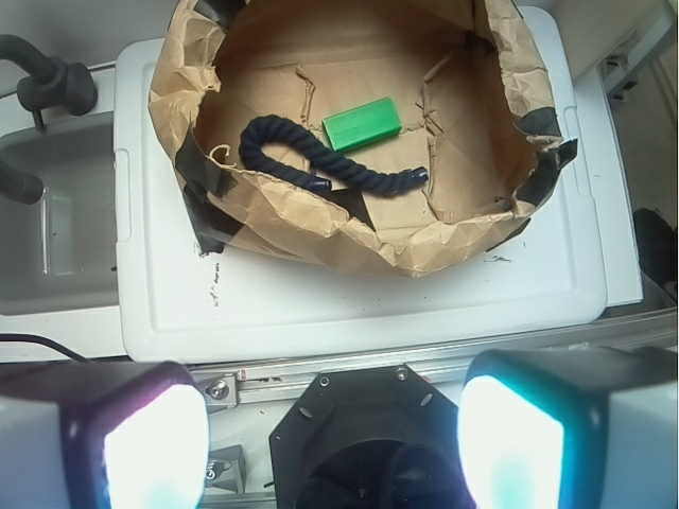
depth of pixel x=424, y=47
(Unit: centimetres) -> 29.4 cm
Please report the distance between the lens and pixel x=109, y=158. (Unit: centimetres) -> 31.7 cm
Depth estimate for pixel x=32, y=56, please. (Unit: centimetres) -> 25.5 cm
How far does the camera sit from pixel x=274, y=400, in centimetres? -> 28.0 cm
